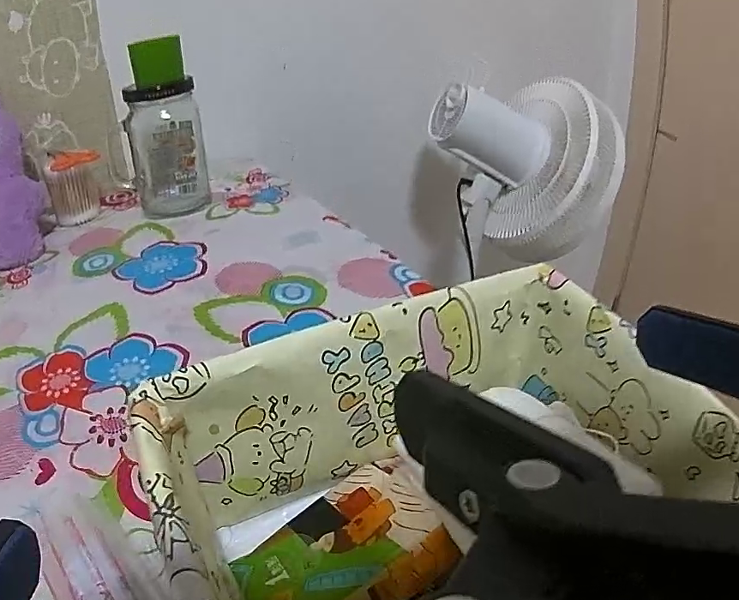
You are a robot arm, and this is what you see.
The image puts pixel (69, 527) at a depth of 20 cm.
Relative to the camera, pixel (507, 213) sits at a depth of 75 cm.
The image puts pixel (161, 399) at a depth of 16 cm.
